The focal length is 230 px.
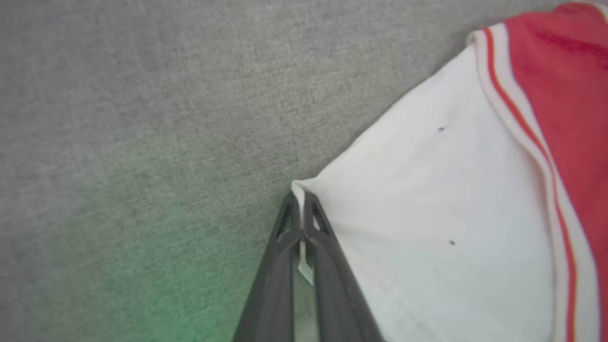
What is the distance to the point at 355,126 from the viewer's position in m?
0.113

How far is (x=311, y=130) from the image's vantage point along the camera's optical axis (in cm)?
10.7

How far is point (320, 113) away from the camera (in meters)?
0.108

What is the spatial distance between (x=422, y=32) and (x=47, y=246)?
0.193 metres

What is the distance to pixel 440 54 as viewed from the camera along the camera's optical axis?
0.125 meters

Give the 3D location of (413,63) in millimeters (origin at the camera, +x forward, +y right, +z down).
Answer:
(121, 59, -54)

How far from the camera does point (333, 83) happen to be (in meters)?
0.108

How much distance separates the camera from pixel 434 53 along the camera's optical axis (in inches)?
4.89

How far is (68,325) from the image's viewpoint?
0.082 metres

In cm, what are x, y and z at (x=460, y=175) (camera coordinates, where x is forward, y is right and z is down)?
(11.8, 8.1, 0.5)

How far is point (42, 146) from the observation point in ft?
0.271

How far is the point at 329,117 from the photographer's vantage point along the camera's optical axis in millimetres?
109

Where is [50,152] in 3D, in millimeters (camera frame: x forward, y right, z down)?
(83, -94, -5)
